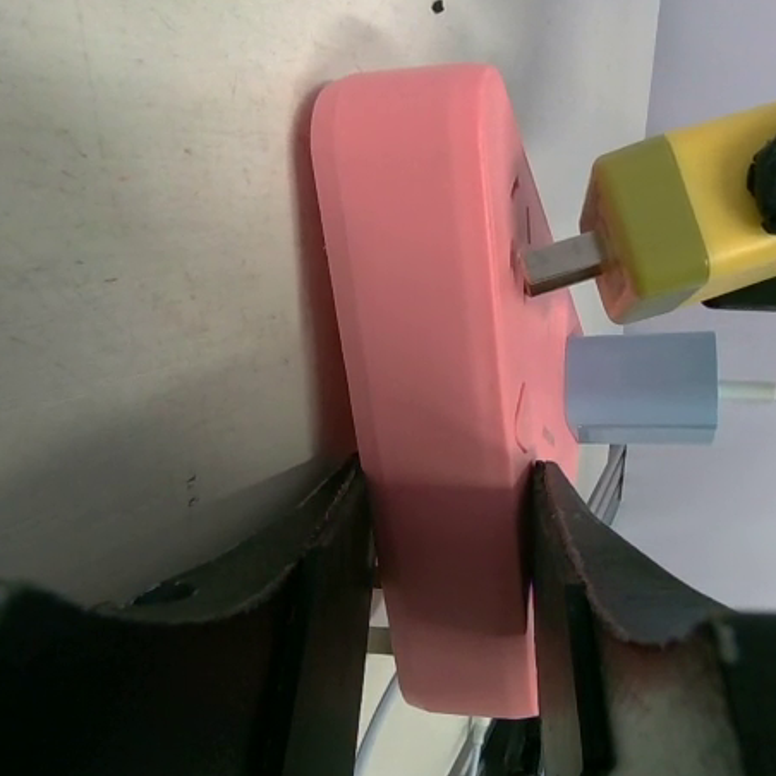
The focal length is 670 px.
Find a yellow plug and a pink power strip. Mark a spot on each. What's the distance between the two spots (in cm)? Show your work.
Yellow plug: at (675, 237), depth ≈ 11.3 cm
Pink power strip: at (426, 186), depth ≈ 10.7 cm
Difference in the image plane ≈ 4.2 cm
Depth difference = 11.3 - 10.7 = 0.6 cm
Straight-line distance = √(difference in the image plane² + depth difference²) = √(4.2² + 0.6²) = 4.2 cm
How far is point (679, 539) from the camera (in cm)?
66.9
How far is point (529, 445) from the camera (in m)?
0.139
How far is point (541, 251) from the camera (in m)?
0.129
